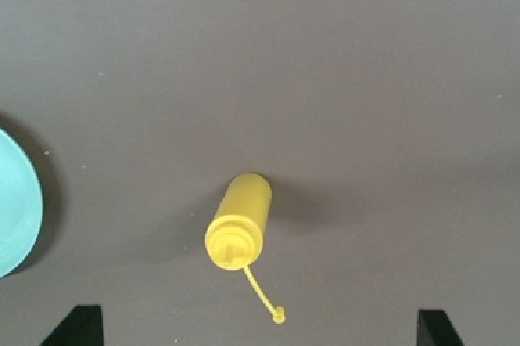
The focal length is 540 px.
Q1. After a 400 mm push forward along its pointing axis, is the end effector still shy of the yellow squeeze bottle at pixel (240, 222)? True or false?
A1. false

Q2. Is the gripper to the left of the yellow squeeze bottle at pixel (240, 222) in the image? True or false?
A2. false

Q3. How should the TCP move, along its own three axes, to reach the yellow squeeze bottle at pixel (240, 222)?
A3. 35 mm to the left; 51 mm down; 274 mm forward

